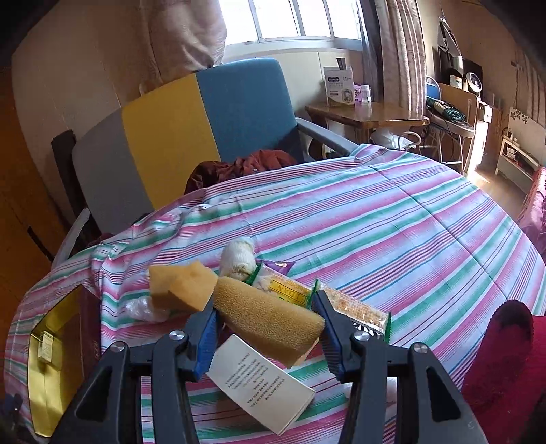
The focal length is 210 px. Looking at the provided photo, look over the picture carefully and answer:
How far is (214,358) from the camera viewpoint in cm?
17.1

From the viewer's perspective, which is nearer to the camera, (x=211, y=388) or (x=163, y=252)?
(x=211, y=388)

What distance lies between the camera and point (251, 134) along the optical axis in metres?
0.832

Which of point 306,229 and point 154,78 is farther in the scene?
point 154,78

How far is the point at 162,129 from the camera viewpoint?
28.82 inches

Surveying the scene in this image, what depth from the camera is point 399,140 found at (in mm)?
759

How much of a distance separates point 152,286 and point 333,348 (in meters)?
0.255

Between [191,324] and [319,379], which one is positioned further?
[319,379]

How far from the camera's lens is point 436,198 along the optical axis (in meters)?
0.344

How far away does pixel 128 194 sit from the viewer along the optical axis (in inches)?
32.40

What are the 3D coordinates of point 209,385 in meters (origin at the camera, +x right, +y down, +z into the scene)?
(-0.069, 0.170, 0.191)

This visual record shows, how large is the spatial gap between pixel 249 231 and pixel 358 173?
29.5 cm

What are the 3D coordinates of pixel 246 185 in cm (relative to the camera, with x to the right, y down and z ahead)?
(-4.8, -11.7, 45.4)

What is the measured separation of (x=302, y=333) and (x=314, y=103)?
132.1cm

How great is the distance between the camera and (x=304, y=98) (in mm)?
1046

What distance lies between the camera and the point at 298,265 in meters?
0.302

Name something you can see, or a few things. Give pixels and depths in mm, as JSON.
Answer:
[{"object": "yellow sponge", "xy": [269, 321], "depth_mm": 92}, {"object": "side table", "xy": [365, 113], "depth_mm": 799}, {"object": "yellow snack packet", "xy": [293, 290], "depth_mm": 230}, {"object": "dark red cloth", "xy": [246, 164], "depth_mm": 571}, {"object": "white box", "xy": [259, 386], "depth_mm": 146}, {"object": "rolled white cloth", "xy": [236, 257], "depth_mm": 266}]

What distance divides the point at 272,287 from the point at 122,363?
0.186m
